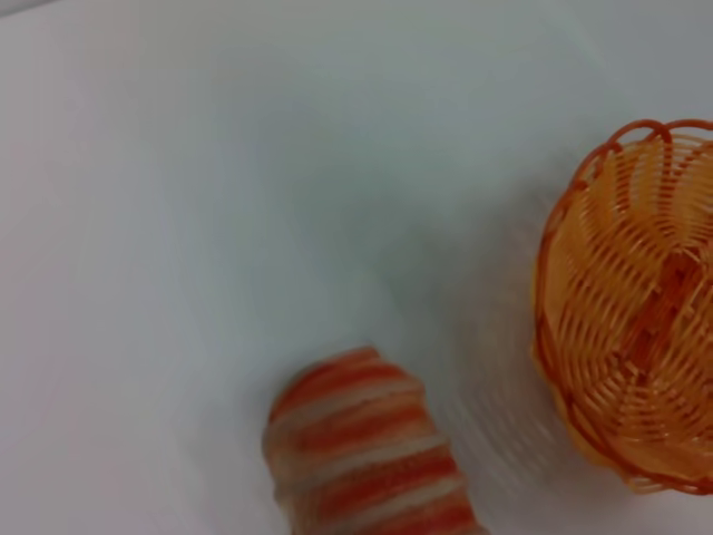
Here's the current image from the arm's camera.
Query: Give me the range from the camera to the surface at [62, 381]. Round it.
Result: around 24 cm
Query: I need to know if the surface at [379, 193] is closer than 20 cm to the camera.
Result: no
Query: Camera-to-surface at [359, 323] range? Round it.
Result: around 28 cm
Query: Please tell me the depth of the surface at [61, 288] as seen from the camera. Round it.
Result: around 26 cm
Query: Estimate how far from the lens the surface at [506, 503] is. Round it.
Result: around 26 cm
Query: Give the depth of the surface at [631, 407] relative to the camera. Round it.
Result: around 27 cm
